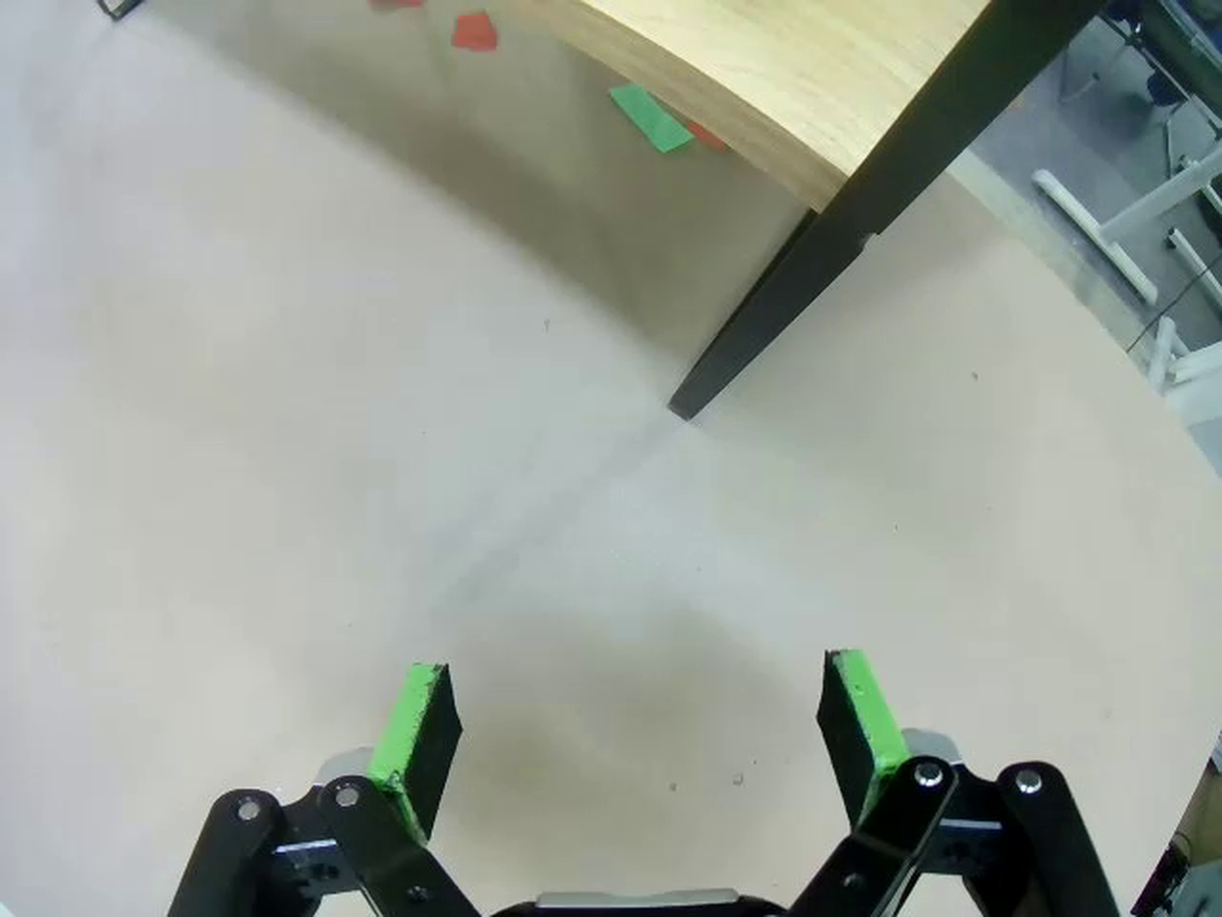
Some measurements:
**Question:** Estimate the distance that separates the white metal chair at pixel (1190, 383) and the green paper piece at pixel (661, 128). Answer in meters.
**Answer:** About 1.641 m

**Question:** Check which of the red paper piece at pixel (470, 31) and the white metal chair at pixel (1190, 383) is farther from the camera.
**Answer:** The white metal chair

